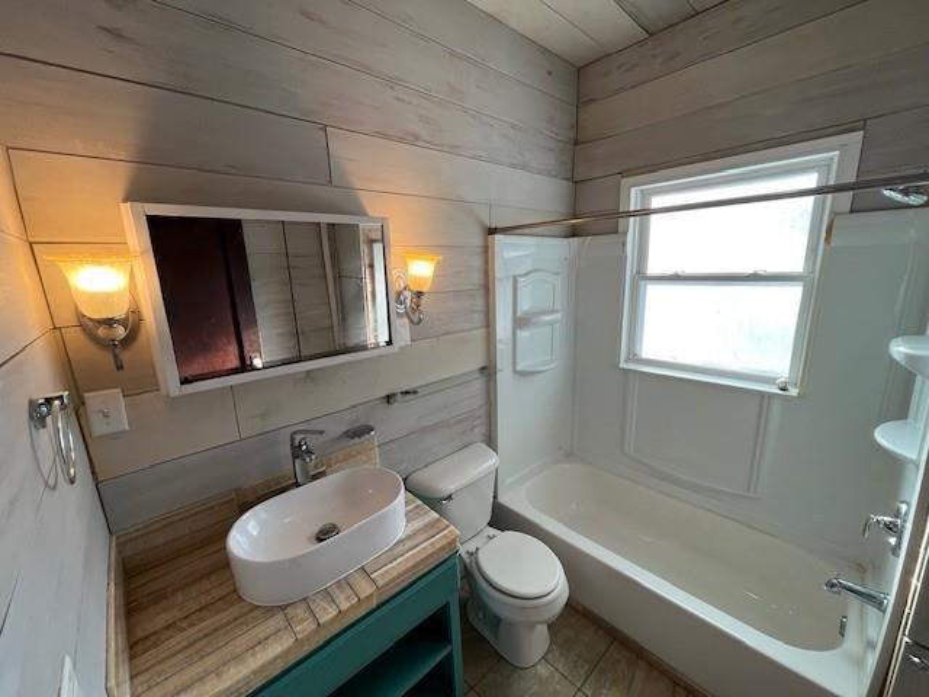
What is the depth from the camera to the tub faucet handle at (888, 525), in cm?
109.2
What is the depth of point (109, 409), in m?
0.965
